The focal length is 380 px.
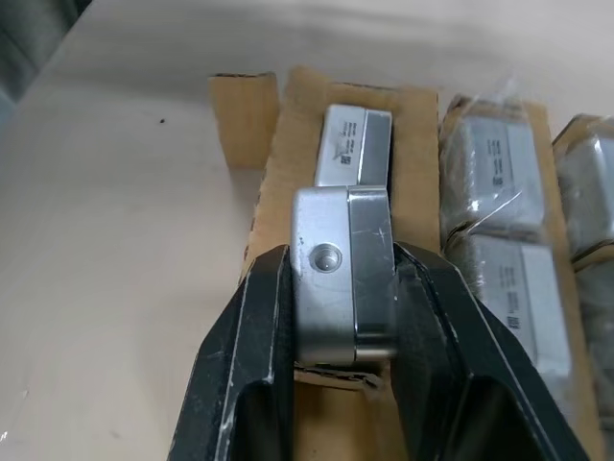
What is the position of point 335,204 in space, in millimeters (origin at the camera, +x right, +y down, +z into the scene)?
(8, -6, 89)

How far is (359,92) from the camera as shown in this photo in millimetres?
139

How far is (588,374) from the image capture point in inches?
3.92

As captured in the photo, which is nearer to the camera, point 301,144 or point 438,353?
point 438,353

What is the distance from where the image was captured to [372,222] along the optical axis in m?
0.09

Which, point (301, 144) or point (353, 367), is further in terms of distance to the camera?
point (301, 144)

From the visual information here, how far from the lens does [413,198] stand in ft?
0.42

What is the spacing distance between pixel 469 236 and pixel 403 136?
47 millimetres

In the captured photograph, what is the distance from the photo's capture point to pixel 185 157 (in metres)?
0.17

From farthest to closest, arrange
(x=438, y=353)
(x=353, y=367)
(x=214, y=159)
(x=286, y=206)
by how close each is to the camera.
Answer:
(x=214, y=159), (x=286, y=206), (x=353, y=367), (x=438, y=353)

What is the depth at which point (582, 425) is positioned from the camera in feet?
0.31

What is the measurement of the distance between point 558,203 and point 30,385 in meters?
0.19

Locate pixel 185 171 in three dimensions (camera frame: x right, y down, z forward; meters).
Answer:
(-0.051, -0.025, 0.165)

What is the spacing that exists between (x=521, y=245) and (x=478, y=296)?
0.072 ft

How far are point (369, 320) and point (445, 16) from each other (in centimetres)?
21.6

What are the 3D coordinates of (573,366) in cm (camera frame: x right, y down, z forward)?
(7.1, 3.6, 9.8)

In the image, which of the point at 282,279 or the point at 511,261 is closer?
the point at 282,279

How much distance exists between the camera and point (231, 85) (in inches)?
5.31

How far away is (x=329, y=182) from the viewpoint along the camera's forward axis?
11.9 centimetres

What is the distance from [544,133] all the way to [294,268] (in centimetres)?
11.8

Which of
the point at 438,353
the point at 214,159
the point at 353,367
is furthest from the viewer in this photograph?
the point at 214,159

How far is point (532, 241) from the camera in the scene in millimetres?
110
